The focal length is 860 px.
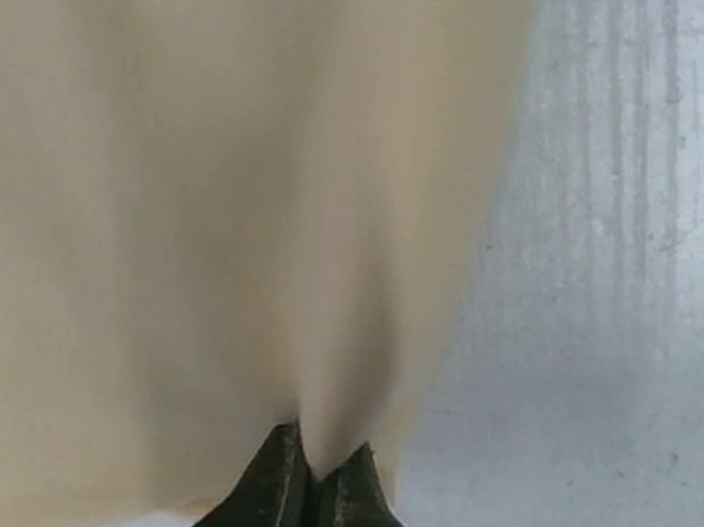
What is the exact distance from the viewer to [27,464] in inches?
6.04

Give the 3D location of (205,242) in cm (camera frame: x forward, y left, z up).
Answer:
(14.0, 2.4, 0.3)

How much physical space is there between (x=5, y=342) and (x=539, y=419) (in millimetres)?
94

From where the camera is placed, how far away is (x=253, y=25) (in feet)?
0.422

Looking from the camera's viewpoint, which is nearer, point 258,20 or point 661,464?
point 258,20

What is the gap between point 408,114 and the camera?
0.438 feet

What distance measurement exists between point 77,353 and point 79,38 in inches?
2.03

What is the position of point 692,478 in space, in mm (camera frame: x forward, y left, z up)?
(154, -63, -39)

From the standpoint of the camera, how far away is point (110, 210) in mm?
137

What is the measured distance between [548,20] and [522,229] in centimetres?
3.2

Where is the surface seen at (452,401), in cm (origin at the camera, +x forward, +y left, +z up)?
(15.1, -1.8, -2.5)

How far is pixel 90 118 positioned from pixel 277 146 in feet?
0.094

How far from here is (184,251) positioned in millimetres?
140

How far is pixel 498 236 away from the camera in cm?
14.1

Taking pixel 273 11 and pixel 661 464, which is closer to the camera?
pixel 273 11

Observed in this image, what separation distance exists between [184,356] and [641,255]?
0.256 feet

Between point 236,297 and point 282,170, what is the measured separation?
0.074 feet

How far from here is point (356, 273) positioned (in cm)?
14.2

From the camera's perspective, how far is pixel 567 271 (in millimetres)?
142

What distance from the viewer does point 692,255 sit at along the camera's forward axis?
14.1cm

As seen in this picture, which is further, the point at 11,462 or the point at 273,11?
the point at 11,462
